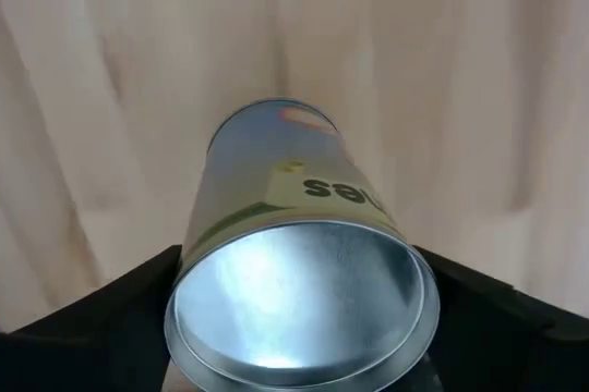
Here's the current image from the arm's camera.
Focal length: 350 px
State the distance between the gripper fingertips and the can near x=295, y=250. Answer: About 0.7 inches
